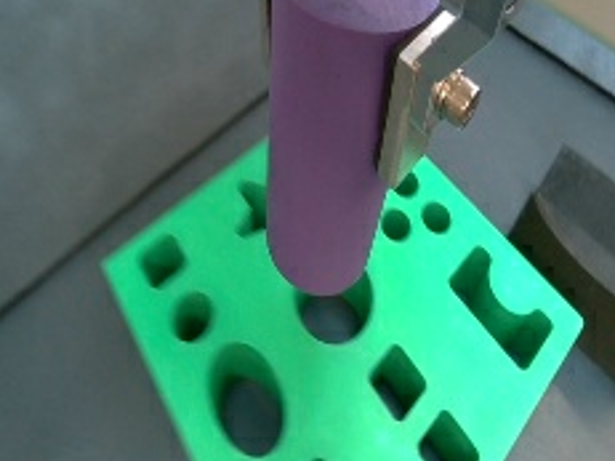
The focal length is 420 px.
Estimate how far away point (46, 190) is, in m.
0.314
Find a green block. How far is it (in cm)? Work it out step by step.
Position in the image: (456, 342)
Opposite edges: (193, 458), (494, 233)
Span in the image = √((494 − 193)² + (458 − 233)²) = 376 px
Real span ≈ 22.0 cm
Distance from the camera = focal length × real span / span in the image = 420 × 22.0 / 376 = 24.6 cm
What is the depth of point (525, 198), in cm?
37.4
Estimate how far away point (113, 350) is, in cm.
29.4
